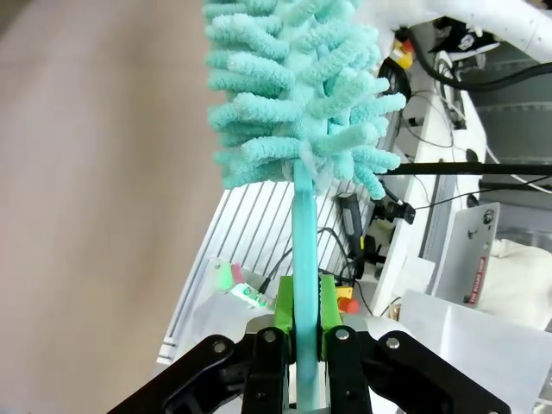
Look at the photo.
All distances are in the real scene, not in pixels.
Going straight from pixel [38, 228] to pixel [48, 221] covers 0.7 inches.
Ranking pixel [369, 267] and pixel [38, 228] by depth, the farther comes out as pixel [369, 267].
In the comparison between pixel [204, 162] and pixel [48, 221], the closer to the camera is pixel [48, 221].
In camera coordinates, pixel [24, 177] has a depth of 10.9 inches.
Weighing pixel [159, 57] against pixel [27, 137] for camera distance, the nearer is pixel [27, 137].
